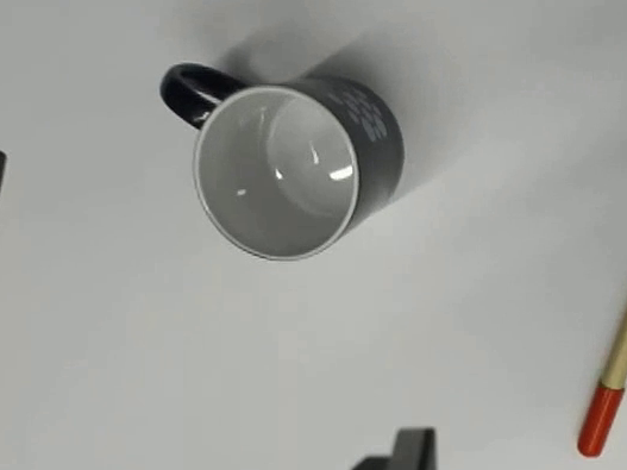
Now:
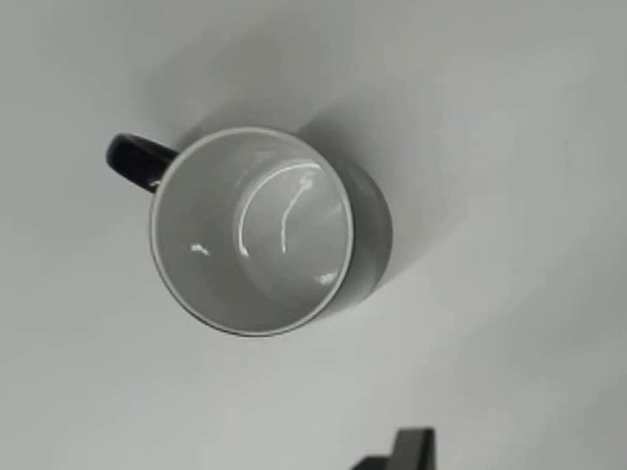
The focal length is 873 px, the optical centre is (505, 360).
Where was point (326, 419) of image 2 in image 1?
[336, 310]
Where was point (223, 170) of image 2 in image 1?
[255, 110]
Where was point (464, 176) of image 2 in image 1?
[468, 117]
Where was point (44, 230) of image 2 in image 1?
[107, 123]
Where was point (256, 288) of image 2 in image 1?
[282, 199]
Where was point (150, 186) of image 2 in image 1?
[195, 121]
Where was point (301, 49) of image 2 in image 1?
out of view
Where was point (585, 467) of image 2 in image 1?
[547, 374]
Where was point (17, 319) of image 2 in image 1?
[84, 196]
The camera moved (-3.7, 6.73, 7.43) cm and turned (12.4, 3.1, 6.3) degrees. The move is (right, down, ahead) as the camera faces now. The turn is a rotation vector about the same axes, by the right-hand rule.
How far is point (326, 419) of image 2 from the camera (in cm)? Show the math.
Same point in image 1: (336, 310)
Lens distortion: small
With the camera's turn undone = (336, 310) rotated by (-12.4, -3.1, -6.3) degrees = (290, 523)
Disparity in y = 523 - 419 = 104 px
Pixels from centre = 523 - 360 = 163 px
Depth = (focal length × move down - pixels from centre × move ahead) / disparity = (873 × 6.73 - 163 × 7.43) / 104 = (5875.29 - 1211.09) / 104 = 4664.2 / 104 = 44.8 cm
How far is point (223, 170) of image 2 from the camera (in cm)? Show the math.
Same point in image 1: (255, 110)
Lens distortion: small
With the camera's turn undone = (255, 110) rotated by (-12.4, -3.1, -6.3) degrees = (197, 333)
Disparity in y = 333 - 170 = 163 px
Pixels from centre = 333 - 360 = -27 px
Depth = (focal length × move down - pixels from centre × move ahead) / disparity = (873 × 6.73 - (-27) × 7.43) / 163 = (5875.29 - (-200.61)) / 163 = 6075.9 / 163 = 37.3 cm
